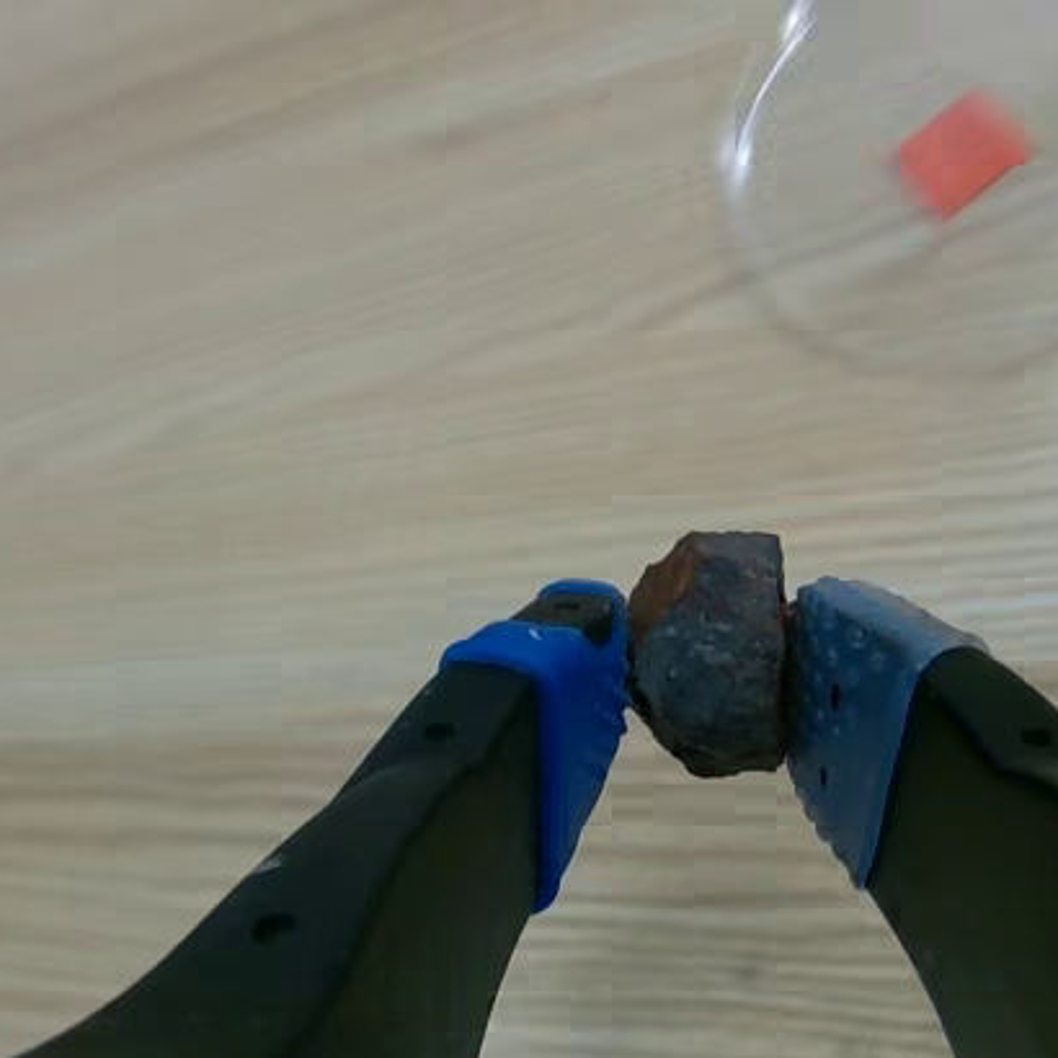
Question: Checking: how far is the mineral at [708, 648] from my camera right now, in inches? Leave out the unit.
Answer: 5.1

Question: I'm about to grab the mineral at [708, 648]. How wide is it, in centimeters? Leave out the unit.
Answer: 2.0

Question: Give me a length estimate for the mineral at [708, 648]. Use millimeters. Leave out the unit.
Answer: 34

